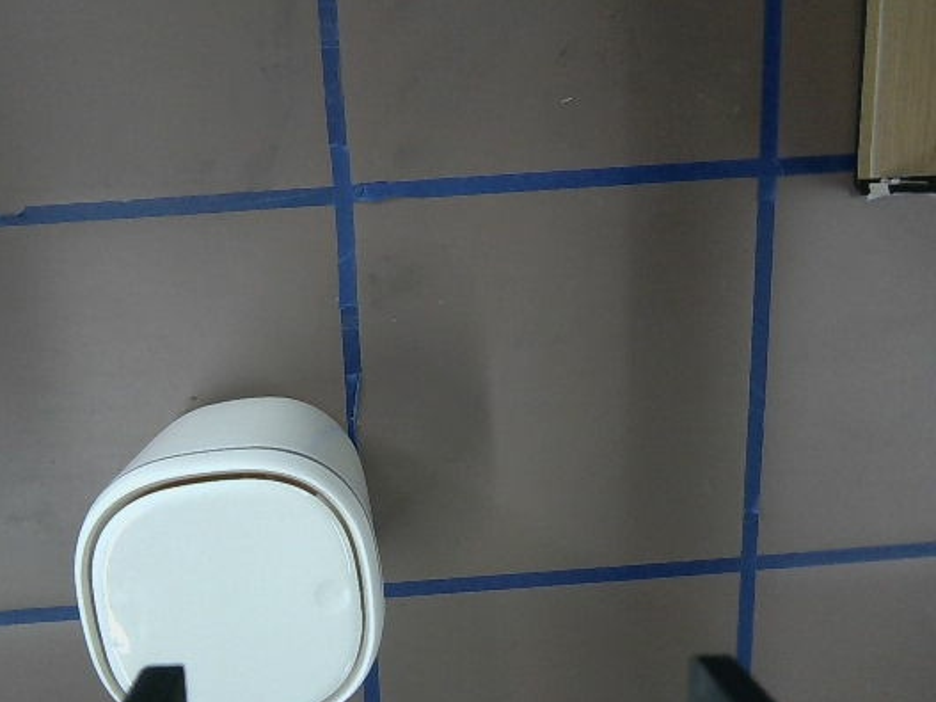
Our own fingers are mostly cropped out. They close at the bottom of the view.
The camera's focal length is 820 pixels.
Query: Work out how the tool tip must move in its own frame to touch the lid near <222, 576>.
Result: Left: 0.075 meters, down: 0.041 meters, forward: 0.181 meters
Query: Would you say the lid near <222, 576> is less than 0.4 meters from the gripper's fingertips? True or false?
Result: True
